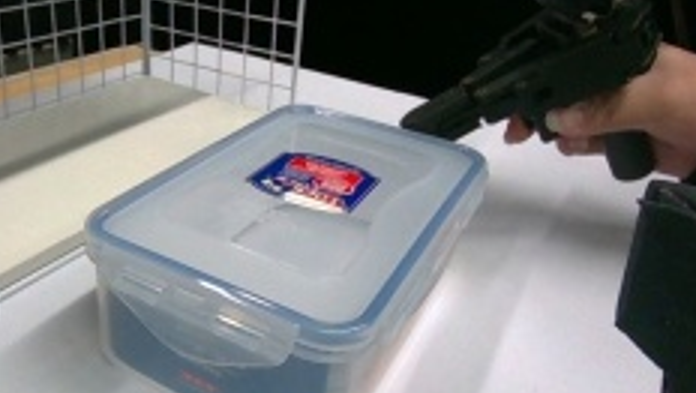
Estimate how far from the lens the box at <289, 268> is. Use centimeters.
24.0 cm
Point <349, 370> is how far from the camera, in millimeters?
221 mm
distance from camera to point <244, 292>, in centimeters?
22.2 cm
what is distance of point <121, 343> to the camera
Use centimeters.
26.1 cm
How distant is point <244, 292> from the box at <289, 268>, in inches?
0.9 in
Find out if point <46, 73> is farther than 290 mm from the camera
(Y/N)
Y
